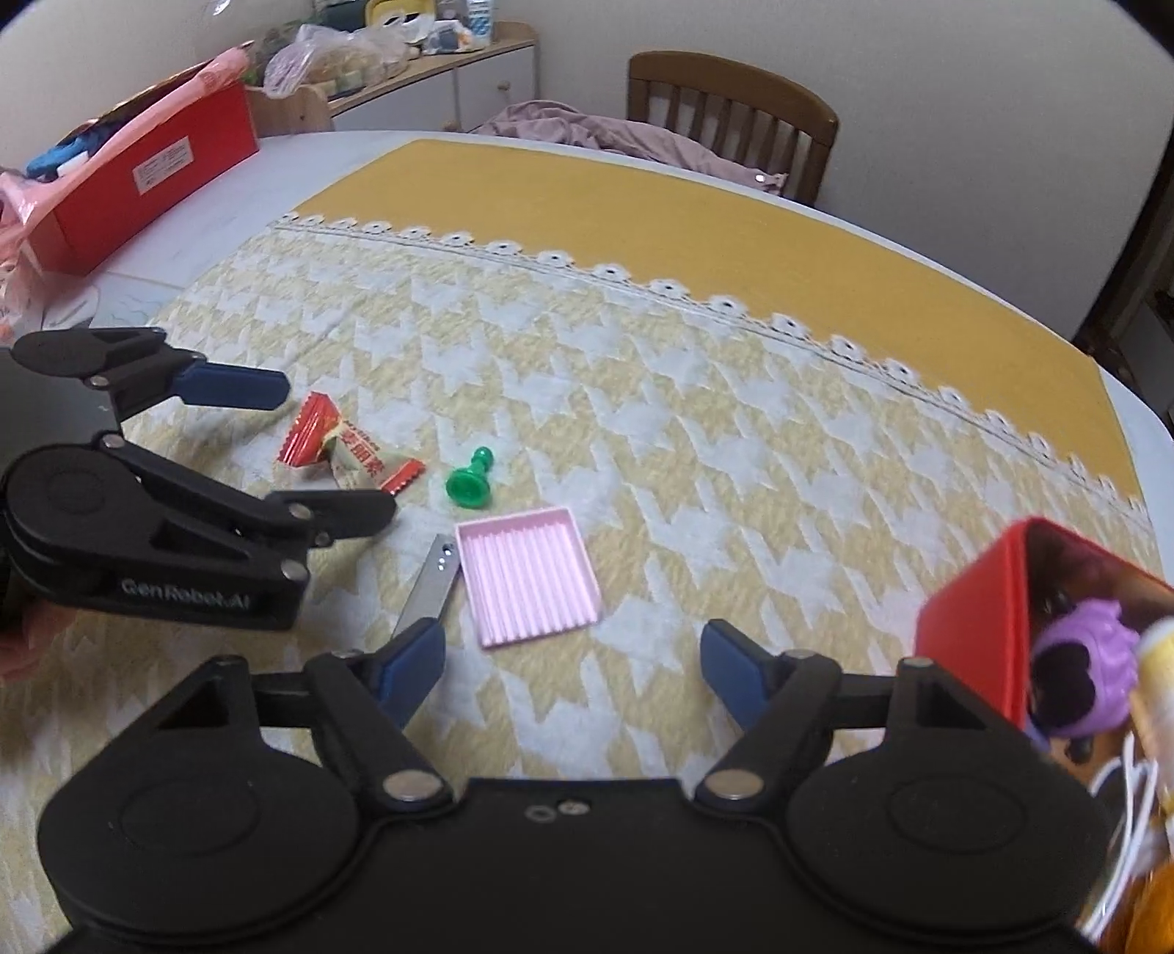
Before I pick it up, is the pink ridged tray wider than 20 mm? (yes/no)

Yes.

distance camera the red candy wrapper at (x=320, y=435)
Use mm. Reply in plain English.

The camera is 197 mm from the red candy wrapper at (x=320, y=435).

